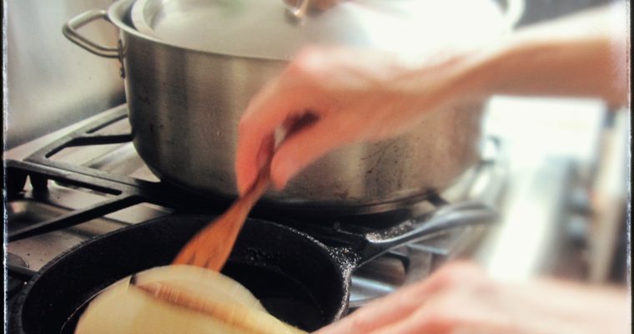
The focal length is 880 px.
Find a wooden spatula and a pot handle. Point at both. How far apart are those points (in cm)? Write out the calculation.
Wooden spatula: at (223, 230), depth ≈ 68.2 cm
Pot handle: at (427, 229), depth ≈ 73.5 cm
Difference across the image ≈ 16.6 cm
Depth difference = 73.5 - 68.2 = 5.3 cm
Straight-line distance = sqrt(difference across the image^2 + depth difference^2) = sqrt(16.6^2 + 5.3^2) = 17.4 cm
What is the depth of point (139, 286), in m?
0.651
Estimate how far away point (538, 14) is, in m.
0.813
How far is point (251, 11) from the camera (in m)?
0.806
